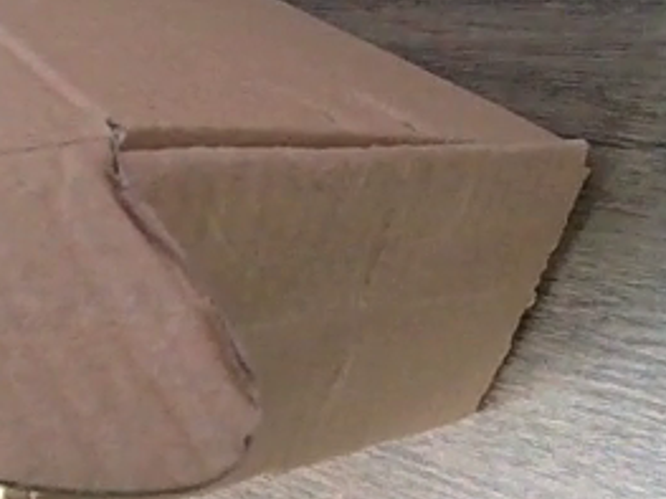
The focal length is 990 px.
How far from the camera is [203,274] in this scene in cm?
11.5

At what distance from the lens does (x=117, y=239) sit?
9.0cm

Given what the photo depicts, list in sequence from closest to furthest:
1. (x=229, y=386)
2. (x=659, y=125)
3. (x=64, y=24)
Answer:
(x=229, y=386)
(x=64, y=24)
(x=659, y=125)

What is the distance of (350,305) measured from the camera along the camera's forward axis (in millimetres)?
139

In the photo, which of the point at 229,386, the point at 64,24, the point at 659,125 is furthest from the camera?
the point at 659,125

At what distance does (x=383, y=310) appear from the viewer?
14.5 cm

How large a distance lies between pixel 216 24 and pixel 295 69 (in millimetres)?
23

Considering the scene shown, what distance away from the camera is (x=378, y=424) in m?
0.161

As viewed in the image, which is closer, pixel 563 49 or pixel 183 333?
pixel 183 333

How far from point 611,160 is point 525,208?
0.018m

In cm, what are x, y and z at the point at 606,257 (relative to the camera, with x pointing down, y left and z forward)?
(0.2, -4.3, 16.6)

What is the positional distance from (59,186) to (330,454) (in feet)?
0.260

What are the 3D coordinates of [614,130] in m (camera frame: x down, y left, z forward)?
(-0.019, -0.044, 0.166)

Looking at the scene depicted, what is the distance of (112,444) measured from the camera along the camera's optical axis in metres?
0.074

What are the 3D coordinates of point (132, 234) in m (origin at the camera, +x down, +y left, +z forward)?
(-0.001, 0.019, 0.092)

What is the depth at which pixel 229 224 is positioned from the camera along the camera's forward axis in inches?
4.51

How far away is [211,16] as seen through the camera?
171mm

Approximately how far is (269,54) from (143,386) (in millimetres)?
88

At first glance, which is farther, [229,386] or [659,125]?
[659,125]

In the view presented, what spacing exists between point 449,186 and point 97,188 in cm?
6.1

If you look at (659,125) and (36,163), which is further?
(659,125)

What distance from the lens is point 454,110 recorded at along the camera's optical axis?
16.2 cm

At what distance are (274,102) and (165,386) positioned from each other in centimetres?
6.0
